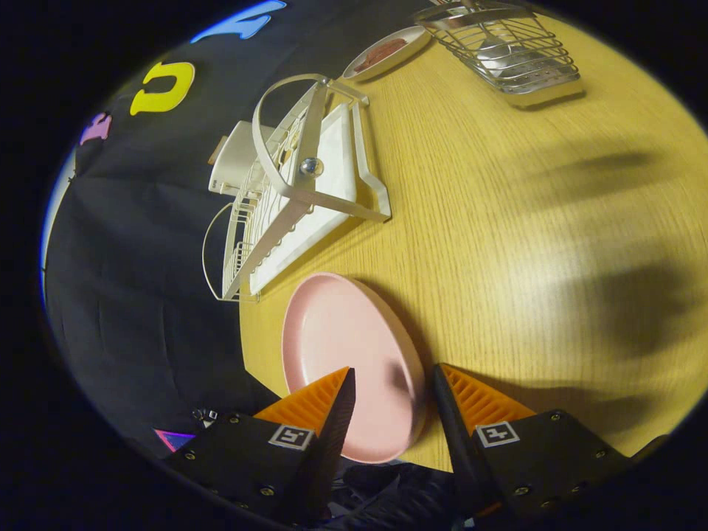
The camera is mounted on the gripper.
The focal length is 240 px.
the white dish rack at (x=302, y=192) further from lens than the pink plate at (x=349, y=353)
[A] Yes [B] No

B

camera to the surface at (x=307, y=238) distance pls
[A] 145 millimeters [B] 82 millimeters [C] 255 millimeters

C

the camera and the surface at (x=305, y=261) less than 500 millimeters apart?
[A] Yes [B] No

A

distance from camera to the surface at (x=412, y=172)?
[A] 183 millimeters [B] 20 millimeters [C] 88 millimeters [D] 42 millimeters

A

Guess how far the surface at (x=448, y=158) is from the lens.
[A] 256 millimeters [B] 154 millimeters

B

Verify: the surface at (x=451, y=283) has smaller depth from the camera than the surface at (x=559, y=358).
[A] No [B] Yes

A

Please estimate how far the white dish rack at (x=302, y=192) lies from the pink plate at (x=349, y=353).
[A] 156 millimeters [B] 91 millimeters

A

